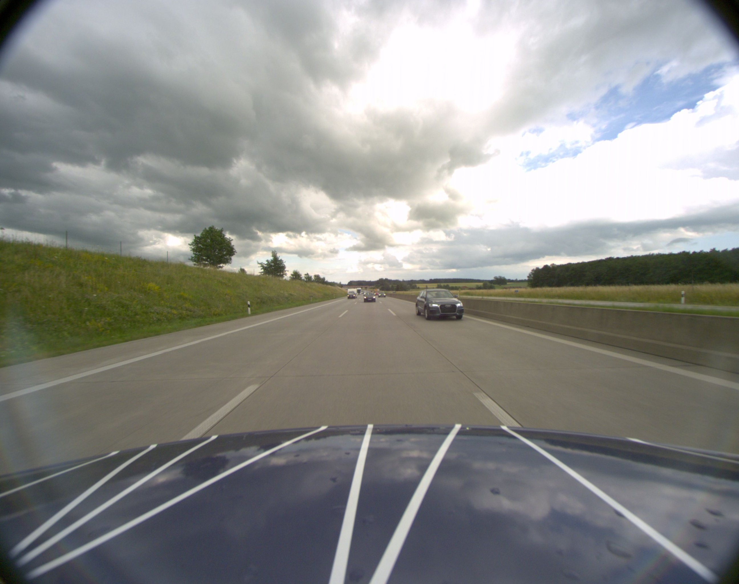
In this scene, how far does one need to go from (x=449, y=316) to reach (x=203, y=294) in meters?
21.0

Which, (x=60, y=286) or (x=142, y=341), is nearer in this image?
(x=142, y=341)

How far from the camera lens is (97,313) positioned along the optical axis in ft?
42.4

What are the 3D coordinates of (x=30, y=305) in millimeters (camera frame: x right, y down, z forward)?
(-14791, 472, 11261)

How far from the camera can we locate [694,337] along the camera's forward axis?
4.82m

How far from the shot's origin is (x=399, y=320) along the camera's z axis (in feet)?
47.5

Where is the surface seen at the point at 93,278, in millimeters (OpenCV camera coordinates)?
(-17122, -1032, 15982)

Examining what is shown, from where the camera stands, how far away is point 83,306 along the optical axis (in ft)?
41.4

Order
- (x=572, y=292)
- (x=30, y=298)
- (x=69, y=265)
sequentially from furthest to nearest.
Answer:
(x=572, y=292), (x=69, y=265), (x=30, y=298)

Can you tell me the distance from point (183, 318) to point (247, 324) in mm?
5583

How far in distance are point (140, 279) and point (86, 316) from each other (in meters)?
8.37

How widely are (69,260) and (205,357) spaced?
18210mm

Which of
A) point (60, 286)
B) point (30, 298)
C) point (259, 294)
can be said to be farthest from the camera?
point (259, 294)

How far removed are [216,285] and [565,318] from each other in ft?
98.8

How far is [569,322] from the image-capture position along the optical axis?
25.9 feet

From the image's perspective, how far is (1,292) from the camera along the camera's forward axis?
10080mm

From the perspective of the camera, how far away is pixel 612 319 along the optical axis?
6.49m

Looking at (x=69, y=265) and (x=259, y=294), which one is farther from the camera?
(x=259, y=294)

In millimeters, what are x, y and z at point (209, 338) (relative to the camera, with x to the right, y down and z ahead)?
(-6363, 1704, 10250)

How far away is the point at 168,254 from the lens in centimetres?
2724

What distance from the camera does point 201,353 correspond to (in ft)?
24.9

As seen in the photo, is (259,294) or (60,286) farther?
(259,294)

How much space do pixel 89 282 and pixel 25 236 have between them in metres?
5.73
